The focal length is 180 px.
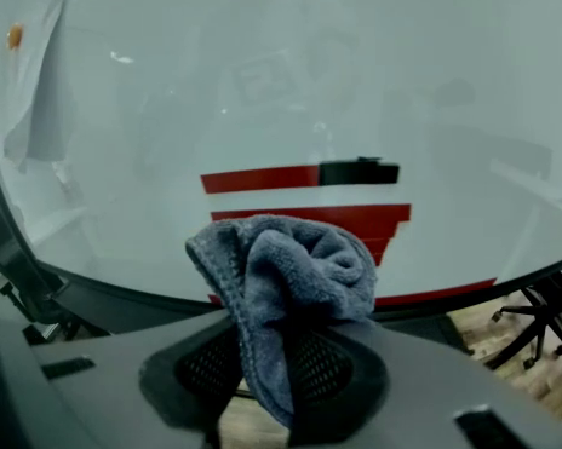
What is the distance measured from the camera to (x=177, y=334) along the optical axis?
0.210 ft

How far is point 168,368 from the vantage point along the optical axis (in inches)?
1.79

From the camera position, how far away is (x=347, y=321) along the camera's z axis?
82 millimetres

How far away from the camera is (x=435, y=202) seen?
99 millimetres

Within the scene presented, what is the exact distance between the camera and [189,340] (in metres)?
0.06
